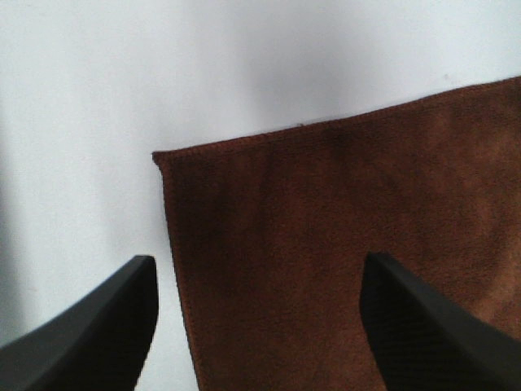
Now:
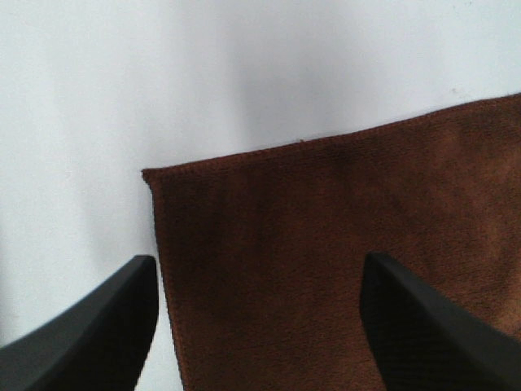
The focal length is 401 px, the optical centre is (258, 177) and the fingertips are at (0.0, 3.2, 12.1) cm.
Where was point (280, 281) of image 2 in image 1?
[282, 257]
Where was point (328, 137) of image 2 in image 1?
[327, 121]
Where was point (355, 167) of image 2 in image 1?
[352, 149]
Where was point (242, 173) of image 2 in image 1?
[246, 155]
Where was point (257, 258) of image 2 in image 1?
[260, 235]
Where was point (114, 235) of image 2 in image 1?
[127, 214]
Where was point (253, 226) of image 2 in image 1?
[256, 205]
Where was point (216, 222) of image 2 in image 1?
[222, 201]
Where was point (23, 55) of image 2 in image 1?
[42, 49]
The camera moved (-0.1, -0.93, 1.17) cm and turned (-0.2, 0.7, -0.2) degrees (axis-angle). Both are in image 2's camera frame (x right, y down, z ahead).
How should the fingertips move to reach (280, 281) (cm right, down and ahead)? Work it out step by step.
Match in image 1: (282, 257)
Lens distortion: small
Corrected for the turn = (282, 257) rotated by (0.2, -0.7, 0.2) degrees = (277, 256)
Shift in y = 256 - 281 = -25 px
Pixels from centre = 256 - 177 = 79 px
Depth = (focal length · move down - pixels from centre · move ahead) / shift = (401 · (-0.93) - 79 · 1.17) / (-25) = (-372.93 - 92.43) / (-25) = -465.36 / (-25) = 18.6 cm
Right of the camera = (x - centre x) · depth / focal length = (280 - 258) · 18.6 / 401 = 1.0 cm
Down from the camera = (y - centre y) · depth / focal length = (281 - 177) · 18.6 / 401 = 4.8 cm
From the fingertips = (right, down, depth) - fingertips = (1.0, 4.8, 18.6) - (0.0, 3.2, 12.1) = (1.0, 1.6, 6.5) cm
Between the fingers? no
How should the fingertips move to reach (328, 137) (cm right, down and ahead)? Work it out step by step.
Match in image 1: (327, 121)
Lens distortion: small
Corrected for the turn = (327, 121) rotated by (0.2, -0.7, 0.2) degrees = (322, 120)
Shift in y = 120 - 137 = -17 px
Pixels from centre = 120 - 177 = -57 px
Depth = (focal length · move down - pixels from centre · move ahead) / shift = (401 · (-0.93) - (-57) · 1.17) / (-17) = (-372.93 - (-66.69)) / (-17) = -306.24 / (-17) = 18.0 cm
Right of the camera = (x - centre x) · depth / focal length = (328 - 258) · 18.0 / 401 = 3.1 cm
Down from the camera = (y - centre y) · depth / focal length = (137 - 177) · 18.0 / 401 = -1.8 cm
From the fingertips = (right, down, depth) - fingertips = (3.1, -1.8, 18.0) - (0.0, 3.2, 12.1) = (3.1, -5.0, 5.9) cm
Between the fingers? no
